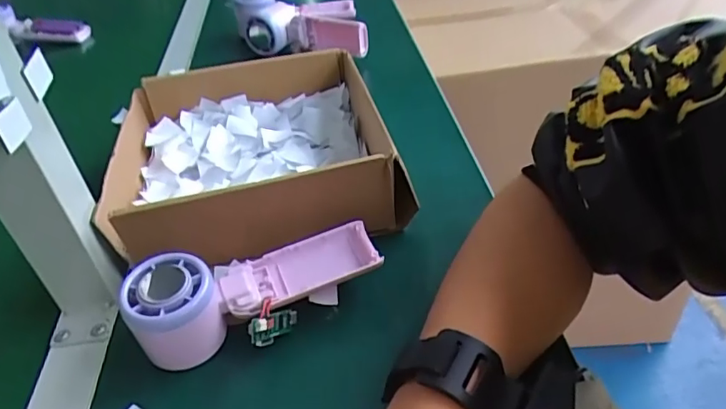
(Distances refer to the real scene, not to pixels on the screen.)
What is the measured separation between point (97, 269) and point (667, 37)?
0.396m

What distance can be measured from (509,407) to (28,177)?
0.986 feet

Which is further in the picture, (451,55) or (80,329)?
(451,55)

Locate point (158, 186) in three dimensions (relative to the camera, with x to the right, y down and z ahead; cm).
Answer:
(-16.8, -1.4, 44.9)

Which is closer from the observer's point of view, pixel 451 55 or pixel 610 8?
pixel 451 55

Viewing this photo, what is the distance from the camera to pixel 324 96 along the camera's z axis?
542 millimetres

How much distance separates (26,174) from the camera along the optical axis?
32.5 cm

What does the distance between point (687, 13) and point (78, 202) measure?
1376 mm

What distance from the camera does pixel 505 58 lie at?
1.068 metres

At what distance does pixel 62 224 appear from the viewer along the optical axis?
0.350 metres

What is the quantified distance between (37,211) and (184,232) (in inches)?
3.60

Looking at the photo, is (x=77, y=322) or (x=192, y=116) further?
(x=192, y=116)

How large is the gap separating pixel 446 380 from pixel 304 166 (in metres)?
0.258

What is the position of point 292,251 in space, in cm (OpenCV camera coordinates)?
(-5.0, 3.3, 38.8)

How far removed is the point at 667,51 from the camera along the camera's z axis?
326 mm

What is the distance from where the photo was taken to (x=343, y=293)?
379 mm

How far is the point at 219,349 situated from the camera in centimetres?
35.9

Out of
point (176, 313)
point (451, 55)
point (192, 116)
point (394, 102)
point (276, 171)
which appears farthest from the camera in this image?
point (451, 55)

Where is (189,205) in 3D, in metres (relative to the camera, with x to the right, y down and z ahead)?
(-0.118, 0.001, 0.373)

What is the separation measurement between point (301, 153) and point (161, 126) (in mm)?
137

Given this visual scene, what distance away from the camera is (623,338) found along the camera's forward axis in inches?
45.46

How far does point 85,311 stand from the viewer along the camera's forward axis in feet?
1.285

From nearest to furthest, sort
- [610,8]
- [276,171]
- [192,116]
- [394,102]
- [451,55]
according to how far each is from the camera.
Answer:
[276,171] < [192,116] < [394,102] < [451,55] < [610,8]
